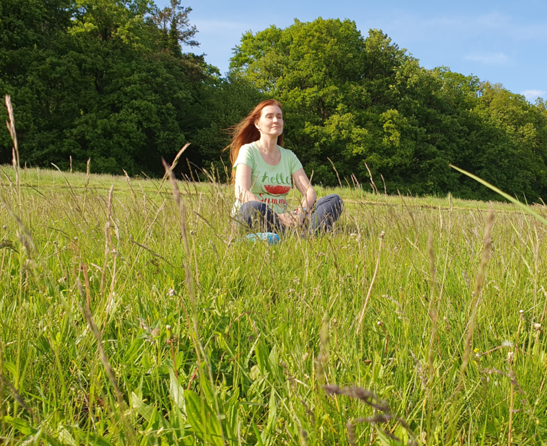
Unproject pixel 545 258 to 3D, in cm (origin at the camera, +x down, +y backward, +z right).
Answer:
(20, -238, 157)

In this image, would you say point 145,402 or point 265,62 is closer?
point 145,402

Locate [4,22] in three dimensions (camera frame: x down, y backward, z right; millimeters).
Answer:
(-11515, -22418, -15420)

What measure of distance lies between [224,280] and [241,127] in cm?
363

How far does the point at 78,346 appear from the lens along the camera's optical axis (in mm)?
1387

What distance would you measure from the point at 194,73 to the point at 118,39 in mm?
7442

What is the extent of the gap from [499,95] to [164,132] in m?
32.6

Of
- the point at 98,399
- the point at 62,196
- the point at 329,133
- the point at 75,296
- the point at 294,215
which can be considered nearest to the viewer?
the point at 98,399

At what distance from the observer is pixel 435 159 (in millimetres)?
30029

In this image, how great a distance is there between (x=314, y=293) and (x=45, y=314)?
1.01 meters

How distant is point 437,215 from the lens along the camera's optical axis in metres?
4.56

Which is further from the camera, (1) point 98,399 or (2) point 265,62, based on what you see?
(2) point 265,62

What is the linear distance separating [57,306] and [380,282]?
1430 mm

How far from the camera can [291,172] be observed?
4.95m

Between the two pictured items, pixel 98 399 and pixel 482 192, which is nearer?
pixel 98 399

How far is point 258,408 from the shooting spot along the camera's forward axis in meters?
1.21

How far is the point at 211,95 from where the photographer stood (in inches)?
1190

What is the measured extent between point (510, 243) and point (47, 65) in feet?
85.9

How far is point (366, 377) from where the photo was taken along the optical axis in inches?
48.5

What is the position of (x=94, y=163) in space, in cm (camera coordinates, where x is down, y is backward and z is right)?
(-347, -2331, -1048)

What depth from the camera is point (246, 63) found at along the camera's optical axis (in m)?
32.9

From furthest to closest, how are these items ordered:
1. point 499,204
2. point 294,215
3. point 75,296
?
point 499,204, point 294,215, point 75,296

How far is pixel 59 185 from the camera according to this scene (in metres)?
7.55
